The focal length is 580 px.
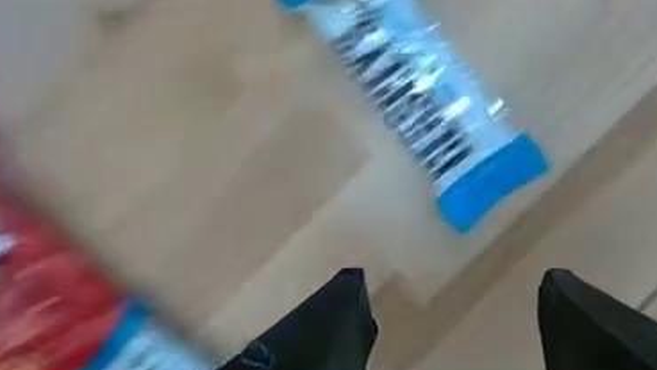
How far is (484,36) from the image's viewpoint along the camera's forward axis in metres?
0.174

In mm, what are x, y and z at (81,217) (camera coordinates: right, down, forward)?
(-80, 11, 202)

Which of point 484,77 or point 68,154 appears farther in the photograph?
point 68,154

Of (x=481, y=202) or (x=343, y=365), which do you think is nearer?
(x=343, y=365)

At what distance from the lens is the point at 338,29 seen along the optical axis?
183 millimetres

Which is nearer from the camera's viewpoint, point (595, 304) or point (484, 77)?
point (595, 304)

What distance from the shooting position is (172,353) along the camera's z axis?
0.189 metres

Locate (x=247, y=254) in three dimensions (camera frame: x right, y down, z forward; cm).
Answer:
(-2.5, 2.2, 18.9)

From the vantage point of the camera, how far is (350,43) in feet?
0.597

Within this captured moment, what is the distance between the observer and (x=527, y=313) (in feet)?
0.554

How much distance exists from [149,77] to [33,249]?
0.216ft

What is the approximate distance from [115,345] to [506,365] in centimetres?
12.2

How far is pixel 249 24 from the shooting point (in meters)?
0.191

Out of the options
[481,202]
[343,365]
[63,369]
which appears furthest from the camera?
[63,369]

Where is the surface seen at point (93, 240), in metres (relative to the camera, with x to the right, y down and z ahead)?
(-0.075, 0.018, 0.201)

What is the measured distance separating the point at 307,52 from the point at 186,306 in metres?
0.090

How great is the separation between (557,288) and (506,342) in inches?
3.34

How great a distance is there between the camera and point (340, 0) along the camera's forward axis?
18.2 cm

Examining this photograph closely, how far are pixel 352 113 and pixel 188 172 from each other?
0.185 ft

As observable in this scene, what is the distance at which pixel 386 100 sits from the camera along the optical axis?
17.9 cm

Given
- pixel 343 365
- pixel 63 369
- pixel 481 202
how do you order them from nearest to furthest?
pixel 343 365
pixel 481 202
pixel 63 369

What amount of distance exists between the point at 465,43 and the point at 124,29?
110 millimetres

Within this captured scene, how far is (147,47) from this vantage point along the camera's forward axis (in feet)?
0.651
